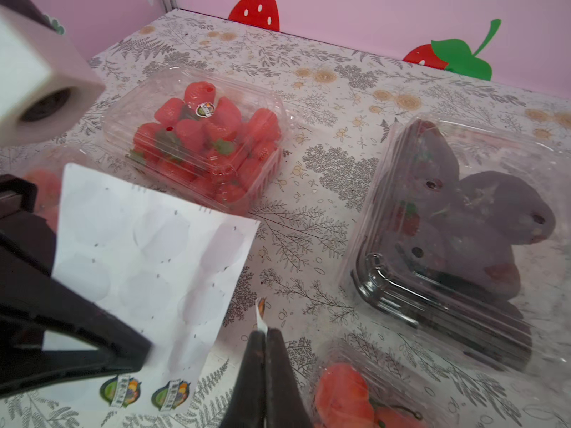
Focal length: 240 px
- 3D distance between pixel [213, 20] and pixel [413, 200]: 66 cm.
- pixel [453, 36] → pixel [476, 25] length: 3 cm.
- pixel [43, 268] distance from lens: 8 cm.
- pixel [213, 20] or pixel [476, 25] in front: Pixel [476, 25].
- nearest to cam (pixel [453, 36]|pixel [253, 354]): Pixel [253, 354].
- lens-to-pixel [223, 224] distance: 9 cm.
